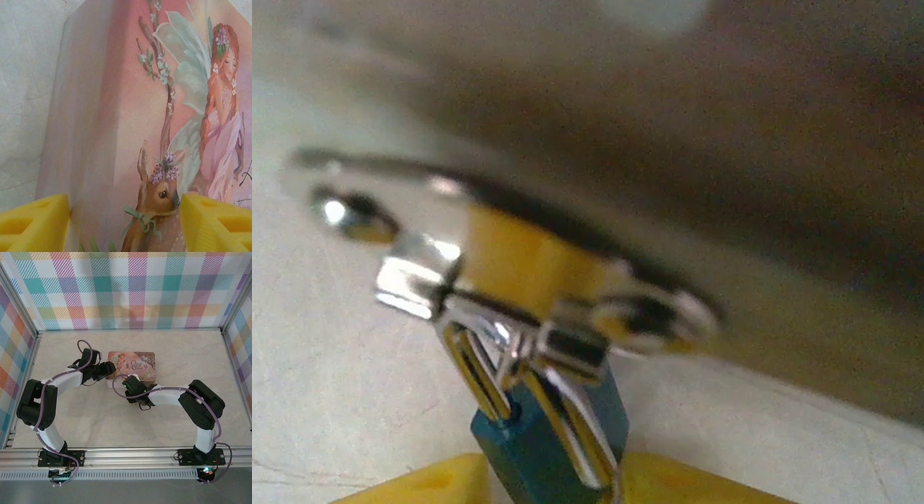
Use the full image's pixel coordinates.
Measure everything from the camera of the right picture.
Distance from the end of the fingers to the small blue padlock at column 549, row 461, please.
The small blue padlock at column 549, row 461 is 0.010 m away.
